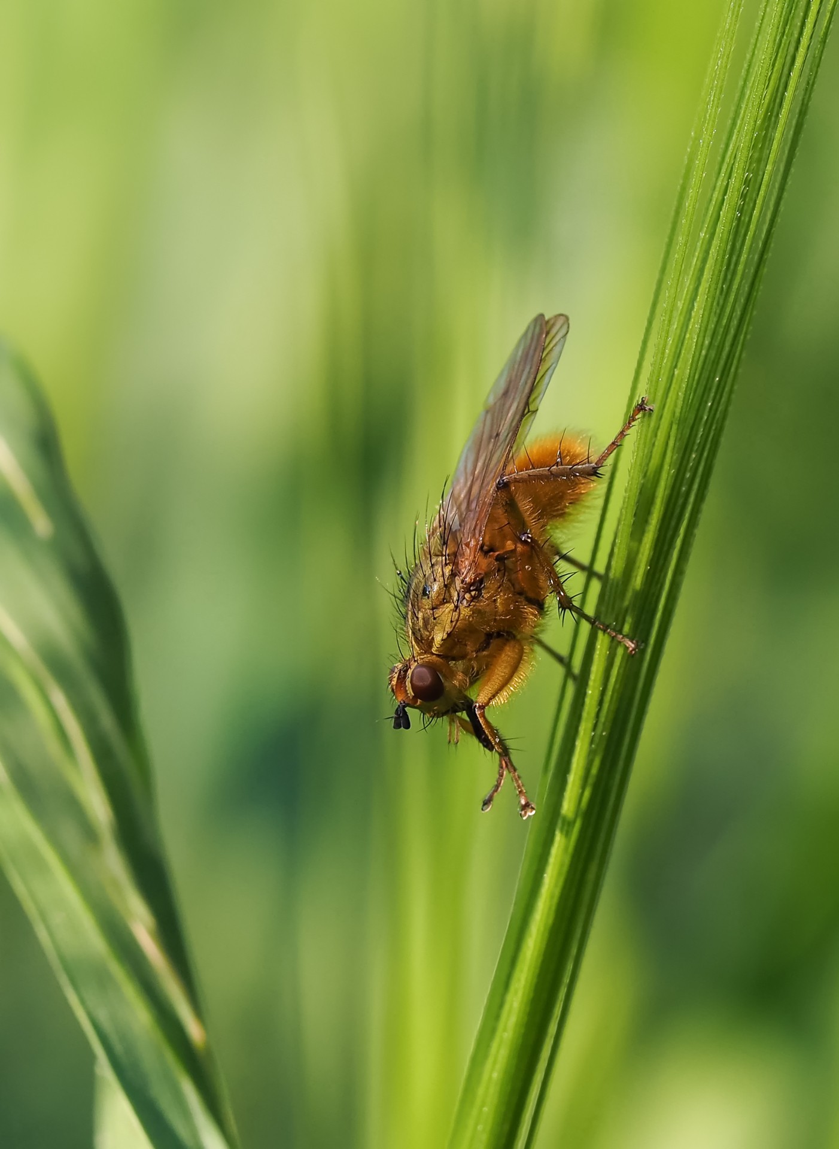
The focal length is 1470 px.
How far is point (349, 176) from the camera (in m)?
0.04
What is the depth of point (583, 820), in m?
0.03
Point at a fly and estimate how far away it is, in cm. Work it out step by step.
Location: (496, 556)
Opposite edges: (482, 808), (558, 315)
Span in the image = √((558 - 482)² + (808 - 315)²) = 499 px
True span ≈ 1.3 cm
Distance = focal length × true span / span in the image = 1470 × 1.3 / 499 = 3.8 cm
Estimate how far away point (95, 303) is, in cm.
4.5
